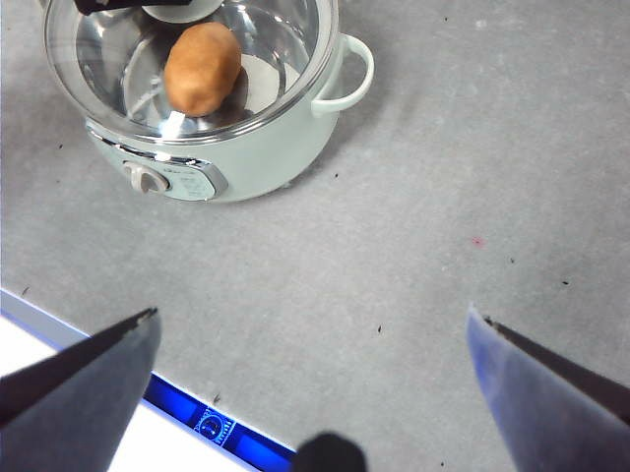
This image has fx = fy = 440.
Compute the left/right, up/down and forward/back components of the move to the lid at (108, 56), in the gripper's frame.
left by 20.1 centimeters, up by 7.7 centimeters, forward by 33.9 centimeters
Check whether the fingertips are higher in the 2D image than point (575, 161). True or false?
false
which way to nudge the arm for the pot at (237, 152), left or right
left
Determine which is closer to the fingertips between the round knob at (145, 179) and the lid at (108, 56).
the round knob
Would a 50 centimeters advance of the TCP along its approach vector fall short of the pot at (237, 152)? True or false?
false
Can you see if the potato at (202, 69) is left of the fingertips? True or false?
true
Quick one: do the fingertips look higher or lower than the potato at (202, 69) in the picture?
lower
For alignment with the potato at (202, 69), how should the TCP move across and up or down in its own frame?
left by 10.4 centimeters, up by 6.7 centimeters
